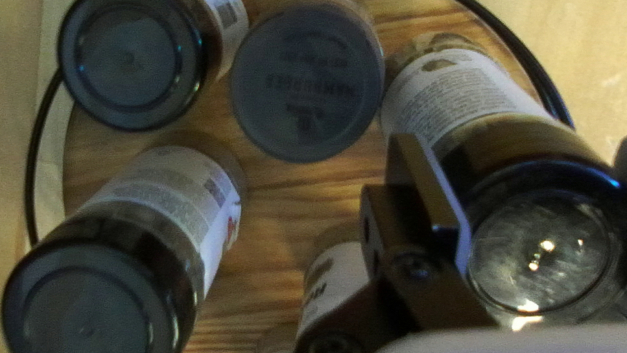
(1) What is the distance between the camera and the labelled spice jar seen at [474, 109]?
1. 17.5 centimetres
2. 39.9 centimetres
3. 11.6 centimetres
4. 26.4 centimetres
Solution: 1.
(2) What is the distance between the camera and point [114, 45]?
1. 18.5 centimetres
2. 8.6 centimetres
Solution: 1.
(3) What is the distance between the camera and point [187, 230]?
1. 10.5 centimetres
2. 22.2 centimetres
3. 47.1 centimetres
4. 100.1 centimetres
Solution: 2.
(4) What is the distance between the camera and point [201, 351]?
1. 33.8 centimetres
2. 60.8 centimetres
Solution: 1.
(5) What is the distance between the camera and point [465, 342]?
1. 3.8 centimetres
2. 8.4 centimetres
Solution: 2.
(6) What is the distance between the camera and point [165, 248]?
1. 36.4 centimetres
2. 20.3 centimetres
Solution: 2.
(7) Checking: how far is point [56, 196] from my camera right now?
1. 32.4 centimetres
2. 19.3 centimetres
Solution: 1.
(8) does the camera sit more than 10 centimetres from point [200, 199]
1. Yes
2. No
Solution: 1.
